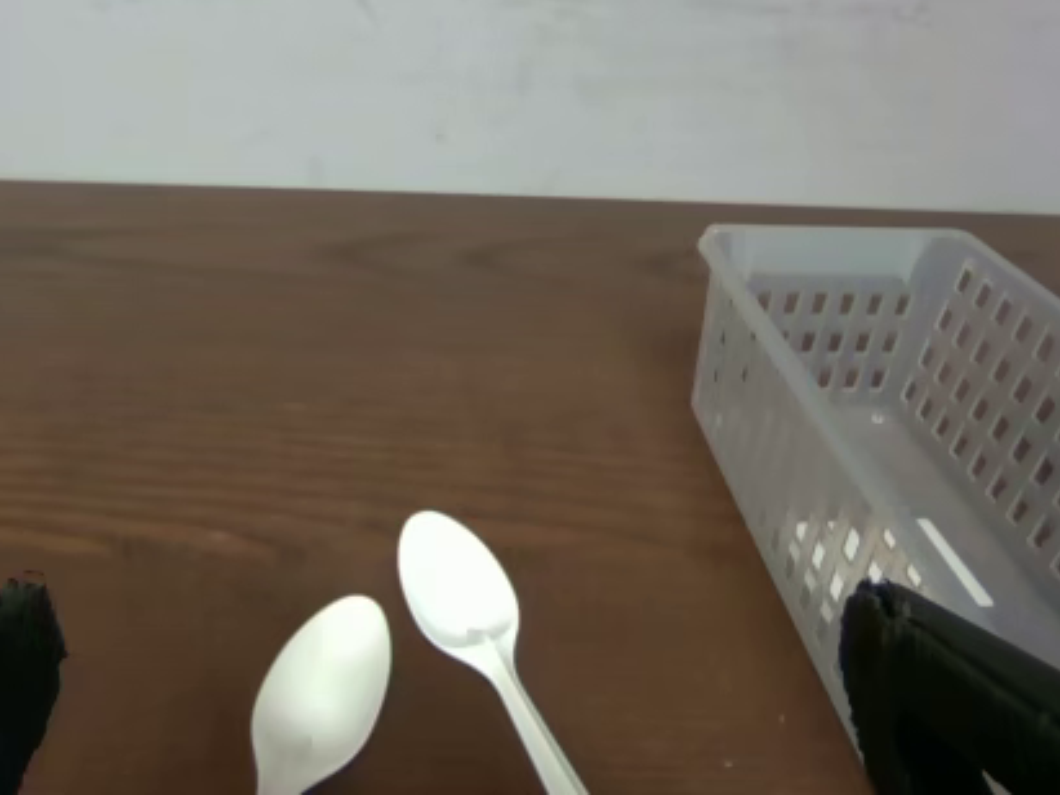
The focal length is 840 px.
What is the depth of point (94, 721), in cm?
25.4
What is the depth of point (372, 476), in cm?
35.3
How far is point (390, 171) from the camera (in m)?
0.601
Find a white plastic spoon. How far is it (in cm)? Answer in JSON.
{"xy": [318, 703], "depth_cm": 25.3}
